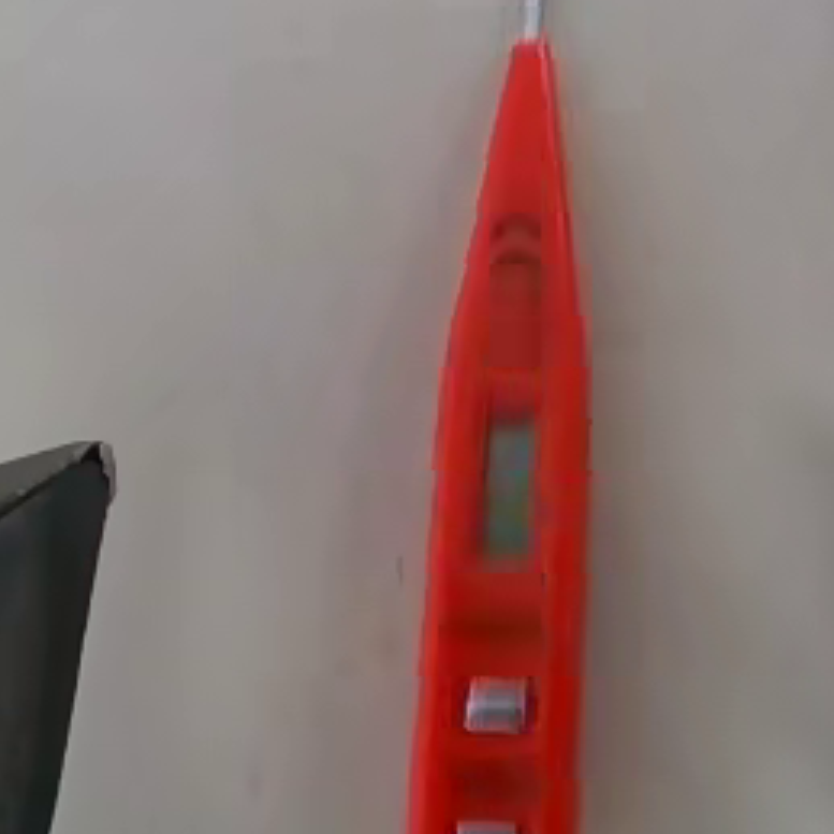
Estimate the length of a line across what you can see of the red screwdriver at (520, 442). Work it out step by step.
True span ≈ 1.7 cm
Endpoints: (431, 439), (586, 445)
Span in pixels = sqrt((586 - 431)^2 + (445 - 439)^2) = 155 px
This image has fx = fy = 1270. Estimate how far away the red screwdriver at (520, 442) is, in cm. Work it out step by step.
Depth = focal length * true span / span in pixels = 1270 * 1.7 / 155 = 13.9 cm
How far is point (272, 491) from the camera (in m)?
0.153
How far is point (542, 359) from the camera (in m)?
0.144
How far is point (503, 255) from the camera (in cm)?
14.9
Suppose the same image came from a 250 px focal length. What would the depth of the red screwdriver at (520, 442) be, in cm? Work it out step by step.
Depth = focal length * true span / span in pixels = 250 * 1.7 / 155 = 2.7 cm
